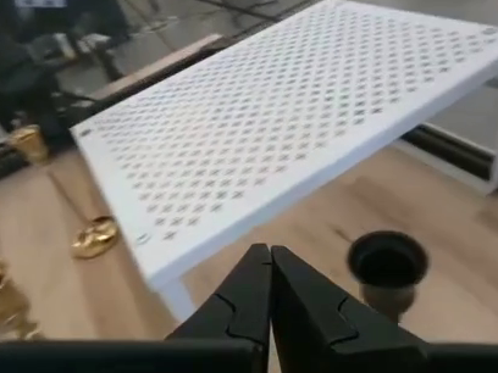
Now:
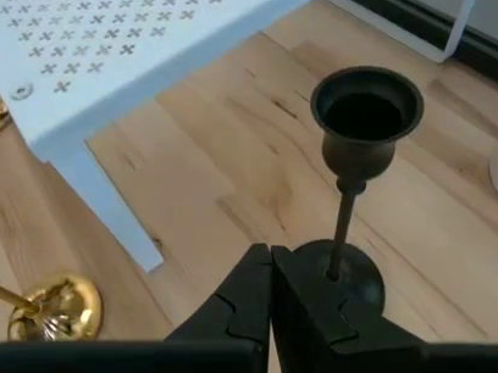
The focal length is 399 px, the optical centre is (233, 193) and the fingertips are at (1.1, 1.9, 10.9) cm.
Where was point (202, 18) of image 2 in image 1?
[269, 185]
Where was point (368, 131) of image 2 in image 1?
[393, 277]
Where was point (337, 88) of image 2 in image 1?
[368, 245]
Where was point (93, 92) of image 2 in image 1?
[191, 240]
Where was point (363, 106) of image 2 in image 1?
[388, 259]
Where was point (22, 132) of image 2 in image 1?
[140, 268]
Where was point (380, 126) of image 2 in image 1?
[399, 275]
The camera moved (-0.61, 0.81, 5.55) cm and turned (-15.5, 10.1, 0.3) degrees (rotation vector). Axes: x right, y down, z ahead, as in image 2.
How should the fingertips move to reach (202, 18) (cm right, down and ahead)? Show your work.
In image 1: (269, 185)
Lens distortion: small
Corrected for the turn = (269, 185) rotated by (15.5, -10.1, -0.3) degrees = (198, 73)
Disparity in y = 73 − 18 = 55 px
Pixels from centre = 73 − 193 = -120 px
Depth = (focal length × move down − pixels from centre × move ahead) / disparity = (399 × 0.81 − (-120) × 5.55) / 55 = (323.19 − (-666)) / 55 = 989.19 / 55 = 18.0 cm
Right of the camera = (x − centre x) × depth / focal length = (202 − 233) × 18.0 / 399 = -1.4 cm
Down from the camera = (y − centre y) × depth / focal length = (18 − 193) × 18.0 / 399 = -7.9 cm
From the fingertips = (right, down, depth) − fingertips = (-1.4, -7.9, 18.0) − (1.1, 1.9, 10.9) = (-2.5, -9.8, 7.1) cm
Between the fingers? no
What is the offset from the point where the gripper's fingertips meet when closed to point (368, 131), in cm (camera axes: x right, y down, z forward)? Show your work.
In image 1: (393, 277)
Lens distortion: small
Corrected for the turn = (393, 277) rotated by (15.5, -10.1, -0.3) degrees = (314, 165)
Disparity in x = 314 − 368 = -54 px
Pixels from centre = 314 − 233 = 81 px
Depth = (focal length × move right − pixels from centre × move ahead) / disparity = (399 × (-0.61) − 81 × 5.55) / (-54) = (-243.39 − 449.55) / (-54) = -692.94 / (-54) = 12.8 cm
Right of the camera = (x − centre x) × depth / focal length = (368 − 233) × 12.8 / 399 = 4.3 cm
Down from the camera = (y − centre y) × depth / focal length = (131 − 193) × 12.8 / 399 = -2.0 cm
From the fingertips = (right, down, depth) − fingertips = (4.3, -2.0, 12.8) − (1.1, 1.9, 10.9) = (3.2, -3.9, 1.9) cm
Between the fingers? no
